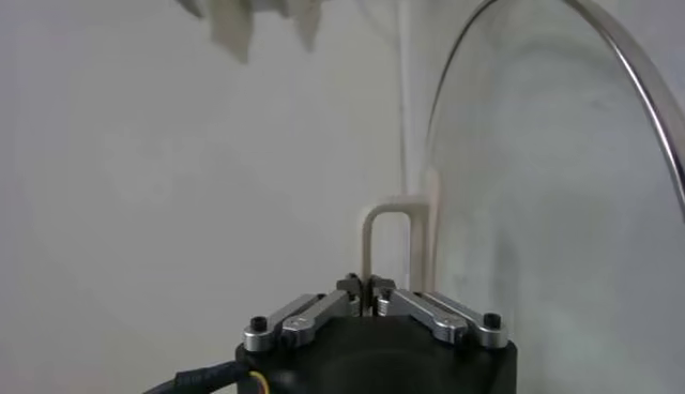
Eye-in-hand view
[request] Identify whichever of the spot at 18,205 and the spot at 471,272 lies farther from the camera.
[reply] The spot at 18,205
[request] From the camera's point of view, which is nearer: the spot at 666,214 or the spot at 317,289?
[reply] The spot at 666,214
[request] How far away from the viewer does the spot at 152,121 sit? (in cm)
[reply] 59.2 centimetres
